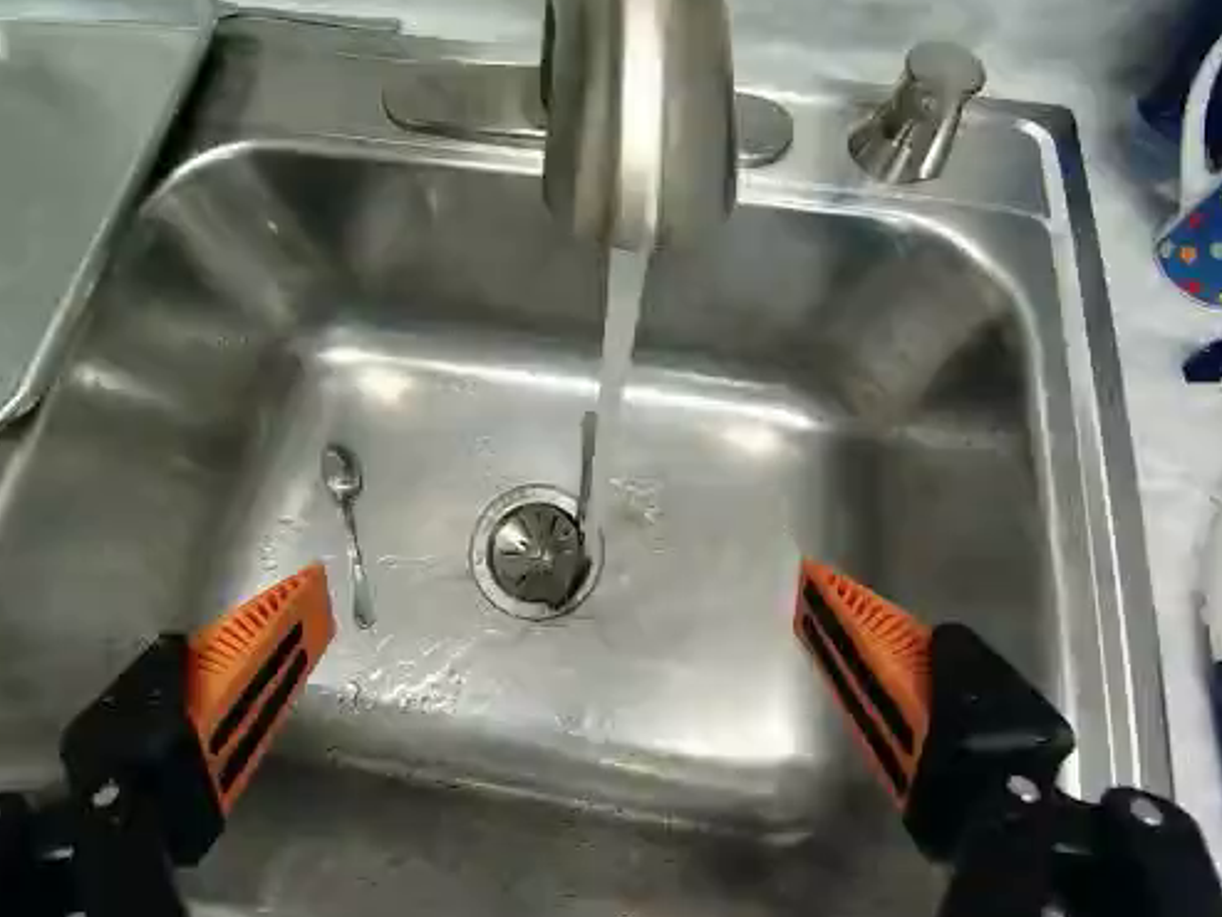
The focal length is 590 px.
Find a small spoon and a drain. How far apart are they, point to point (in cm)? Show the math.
Small spoon: at (340, 467), depth ≈ 51.9 cm
Drain: at (531, 566), depth ≈ 51.2 cm
Gap in the image plane ≈ 18.8 cm
Depth gap = 51.9 − 51.2 = 0.7 cm
Distance = √(gap in the image plane² + depth gap²) = √(18.8² + 0.7²) = 18.8 cm
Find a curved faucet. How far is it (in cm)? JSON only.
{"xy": [638, 63], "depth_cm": 13.9}
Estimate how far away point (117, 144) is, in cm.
37.9
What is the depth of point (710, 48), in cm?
14.2
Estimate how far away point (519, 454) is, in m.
0.533
